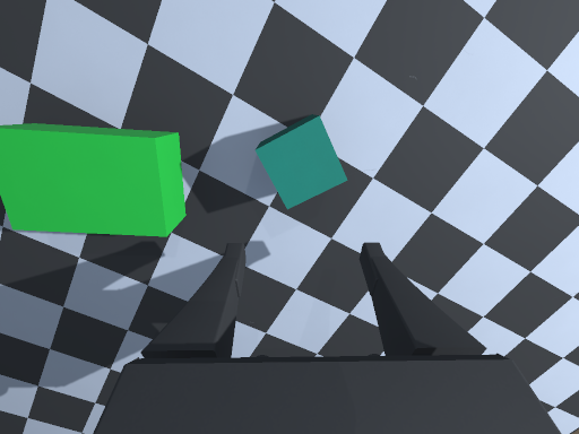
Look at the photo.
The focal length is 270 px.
Measured point to point, the block seen at (301, 161) and the spot at (497, 235) are 16.3 cm apart.
Measured point to point, the spot at (460, 111) and the spot at (100, 122) are 21.8 cm apart.
Measured point to point, the spot at (228, 147) and the spot at (503, 353) are 29.5 cm apart.
Measured point to point, the spot at (432, 289) and the spot at (441, 298) are 1.3 cm apart.
Along the camera's viewing axis, the block seen at (301, 161) is 13.6 cm out.
In this photo, of the spot at (497, 235) and the spot at (503, 353), the one closer to the camera is the spot at (497, 235).
The spot at (100, 122) appears at a camera distance of 16.0 cm.
